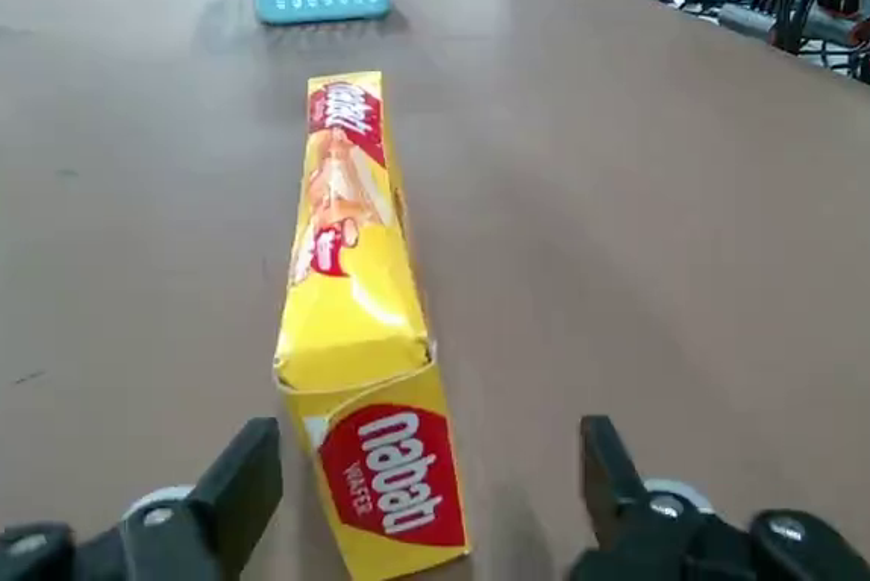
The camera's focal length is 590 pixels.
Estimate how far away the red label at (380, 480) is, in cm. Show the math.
Physical size ≈ 3.1 cm
Opposite edges: (331, 488), (454, 469)
Apparent size = √((454 - 331)² + (488 - 469)²) = 124 px
Depth = focal length · physical size / apparent size = 590 · 3.1 / 124 = 14.8 cm
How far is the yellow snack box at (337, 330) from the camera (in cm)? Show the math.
Physical size ≈ 3.2 cm
Opposite edges: (278, 343), (421, 314)
Apparent size = √((421 - 278)² + (343 - 314)²) = 146 px
Depth = focal length · physical size / apparent size = 590 · 3.2 / 146 = 12.9 cm
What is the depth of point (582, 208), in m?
0.360
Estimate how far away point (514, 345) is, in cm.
25.9
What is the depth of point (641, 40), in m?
0.690
